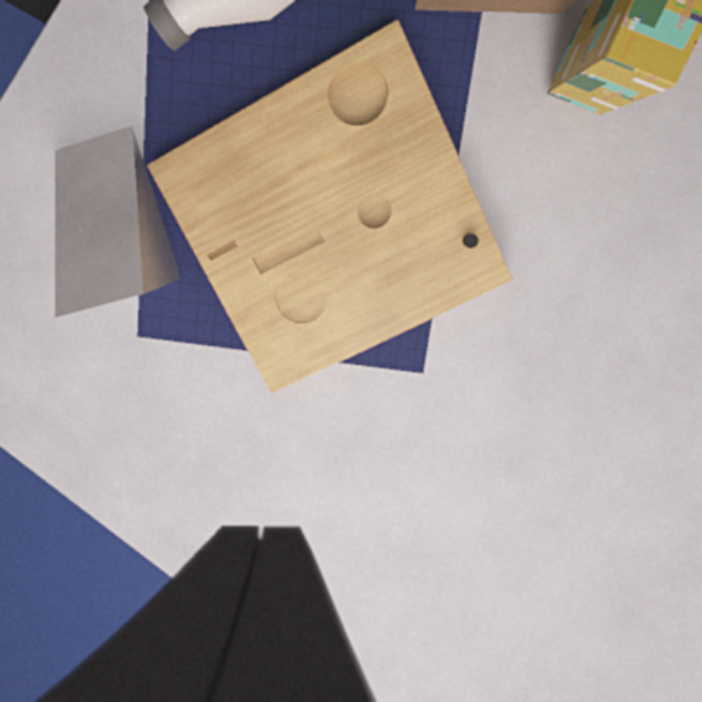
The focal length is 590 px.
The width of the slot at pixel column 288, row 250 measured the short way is 0.013 metres.
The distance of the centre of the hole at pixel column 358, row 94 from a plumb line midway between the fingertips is 0.125 metres.
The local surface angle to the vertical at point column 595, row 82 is 0 degrees.
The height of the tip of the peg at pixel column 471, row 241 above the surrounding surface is 0.007 metres.
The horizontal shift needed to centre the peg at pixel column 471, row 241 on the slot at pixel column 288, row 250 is 0.125 metres.
